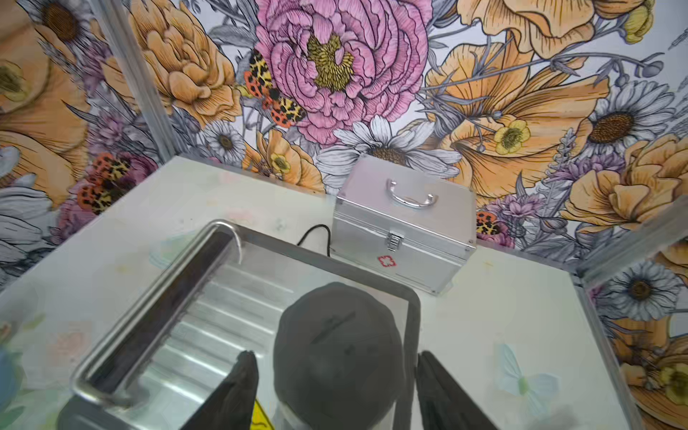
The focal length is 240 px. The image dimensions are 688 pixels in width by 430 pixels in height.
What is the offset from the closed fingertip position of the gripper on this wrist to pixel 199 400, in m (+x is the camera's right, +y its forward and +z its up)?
(-0.088, 0.057, -0.053)

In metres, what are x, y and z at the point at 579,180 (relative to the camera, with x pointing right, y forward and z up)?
(0.496, 0.492, 0.085)

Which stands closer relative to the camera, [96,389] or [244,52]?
[96,389]

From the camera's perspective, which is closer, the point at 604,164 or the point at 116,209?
the point at 604,164

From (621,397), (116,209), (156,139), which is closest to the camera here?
(621,397)

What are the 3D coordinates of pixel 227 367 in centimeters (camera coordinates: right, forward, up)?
(-7.6, 16.5, -9.1)

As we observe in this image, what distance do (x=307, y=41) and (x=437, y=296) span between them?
55.1 centimetres

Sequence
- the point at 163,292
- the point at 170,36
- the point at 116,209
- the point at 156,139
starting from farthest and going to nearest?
1. the point at 156,139
2. the point at 116,209
3. the point at 170,36
4. the point at 163,292

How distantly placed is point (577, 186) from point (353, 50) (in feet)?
1.729

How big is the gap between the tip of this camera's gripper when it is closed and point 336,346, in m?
0.031

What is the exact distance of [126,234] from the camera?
53.6 cm

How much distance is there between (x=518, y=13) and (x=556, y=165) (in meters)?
0.278

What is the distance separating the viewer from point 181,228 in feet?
1.849

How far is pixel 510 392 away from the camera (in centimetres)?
41.6

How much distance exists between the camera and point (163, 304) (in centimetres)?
18.5

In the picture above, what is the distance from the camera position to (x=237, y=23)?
1.562ft

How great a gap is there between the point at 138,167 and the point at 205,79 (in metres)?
0.302

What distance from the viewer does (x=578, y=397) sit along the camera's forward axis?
16.66 inches

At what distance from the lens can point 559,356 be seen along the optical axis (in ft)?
1.531

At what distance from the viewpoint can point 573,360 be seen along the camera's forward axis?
46.4cm

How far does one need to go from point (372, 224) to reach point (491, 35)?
1.149 ft

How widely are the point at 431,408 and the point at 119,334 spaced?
0.195 metres

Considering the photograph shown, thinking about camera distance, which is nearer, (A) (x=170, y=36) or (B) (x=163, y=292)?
(B) (x=163, y=292)

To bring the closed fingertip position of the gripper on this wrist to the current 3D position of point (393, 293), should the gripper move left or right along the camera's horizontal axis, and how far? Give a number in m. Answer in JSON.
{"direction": "right", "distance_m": 0.047}

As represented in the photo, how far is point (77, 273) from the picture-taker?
18.59 inches

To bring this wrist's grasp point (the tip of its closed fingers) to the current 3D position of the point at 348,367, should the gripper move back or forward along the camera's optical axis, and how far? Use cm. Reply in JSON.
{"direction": "forward", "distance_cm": 2.6}

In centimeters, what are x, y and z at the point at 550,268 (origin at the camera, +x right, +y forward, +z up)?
(53.6, 60.5, -10.3)
